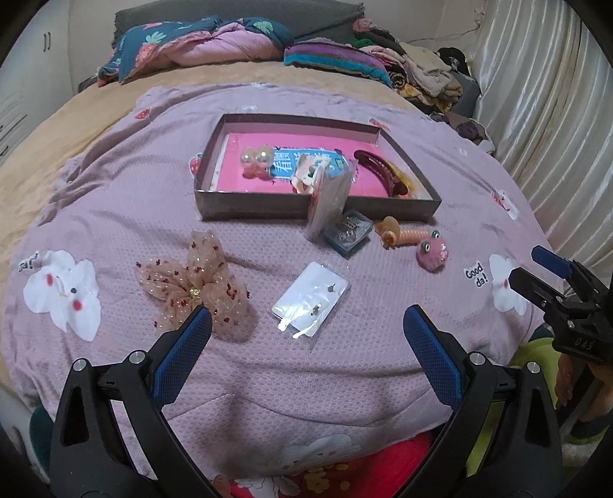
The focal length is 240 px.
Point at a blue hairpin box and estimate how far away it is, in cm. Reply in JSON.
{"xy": [348, 231], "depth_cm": 24.0}
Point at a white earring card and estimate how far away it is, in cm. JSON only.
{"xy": [312, 298], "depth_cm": 19.4}
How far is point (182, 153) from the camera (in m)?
0.305
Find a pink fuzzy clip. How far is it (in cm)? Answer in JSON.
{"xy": [433, 254], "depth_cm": 24.2}
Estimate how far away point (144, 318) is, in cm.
16.2
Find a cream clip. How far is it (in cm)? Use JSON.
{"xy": [306, 174], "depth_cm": 27.5}
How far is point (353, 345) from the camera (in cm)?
18.0
